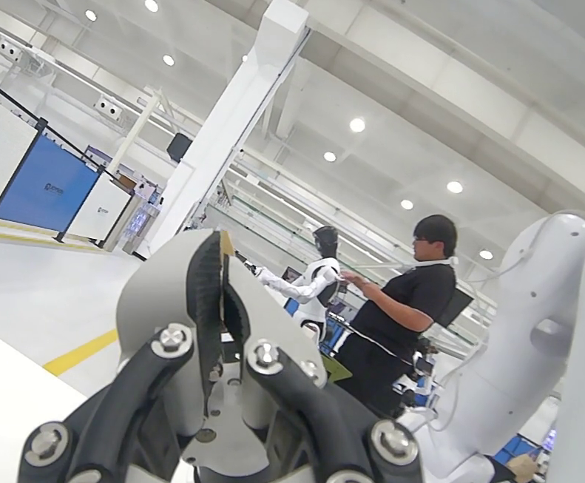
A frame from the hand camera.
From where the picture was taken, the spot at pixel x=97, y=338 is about 231 centimetres away.
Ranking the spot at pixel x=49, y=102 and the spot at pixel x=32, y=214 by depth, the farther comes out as the spot at pixel x=49, y=102.
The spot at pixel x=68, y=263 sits 340 centimetres from the camera.
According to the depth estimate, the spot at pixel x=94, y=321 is 256 centimetres from the camera.
